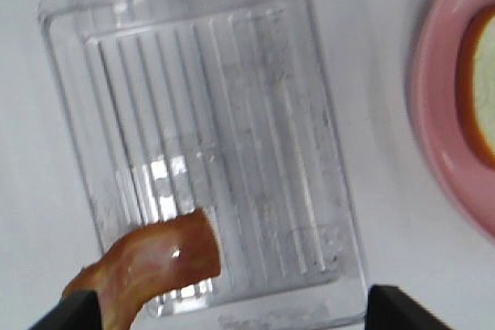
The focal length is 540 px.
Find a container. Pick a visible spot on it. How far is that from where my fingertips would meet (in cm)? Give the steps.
Where the fingertips would meet: pixel (231, 326), depth ~ 12.1 cm
Container: pixel (190, 70), depth ~ 31.6 cm
Ahead = object depth - fingertip depth = 31.6 - 12.1 = 19.5 cm
Right of the fingertips ~ -2.4 cm
Down from the fingertips ~ -9.7 cm
Distance = sqrt(ahead**2 + right**2 + down**2) = sqrt(19.5**2 + (-2.4)**2 + (-9.7)**2) = 21.9 cm
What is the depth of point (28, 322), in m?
0.329
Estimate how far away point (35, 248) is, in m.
0.325
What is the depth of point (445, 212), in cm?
32.5
